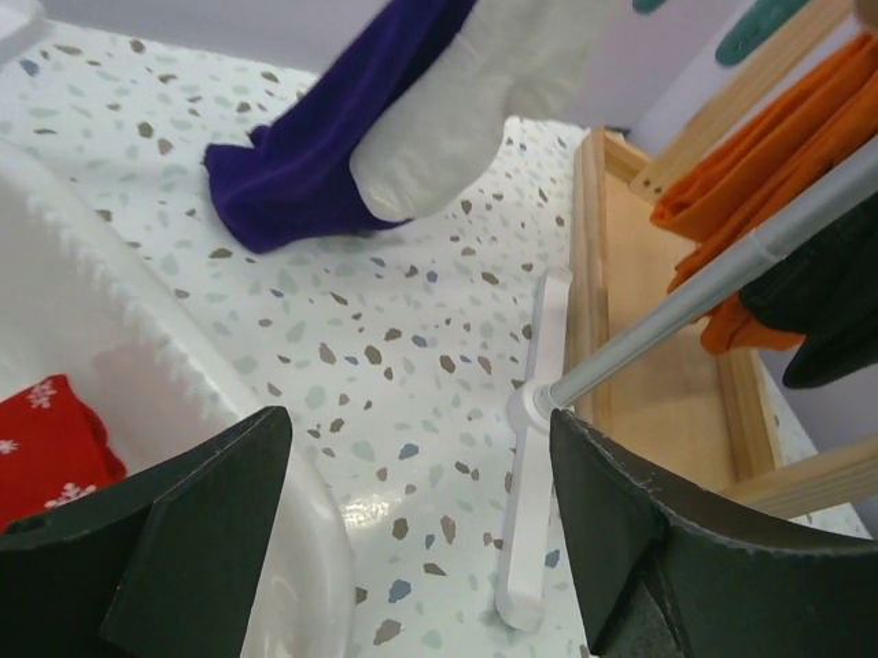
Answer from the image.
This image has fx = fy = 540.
### From the tips of the fingers, how far is it to the red snowflake sock seen at (x=48, y=446)? Use millimetres.
250

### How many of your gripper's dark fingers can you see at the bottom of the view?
Two

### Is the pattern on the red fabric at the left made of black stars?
No, it's white snowflakes.

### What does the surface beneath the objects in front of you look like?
It is a white speckled surface with scattered brown, grey and greenish flecks, like terrazzo.

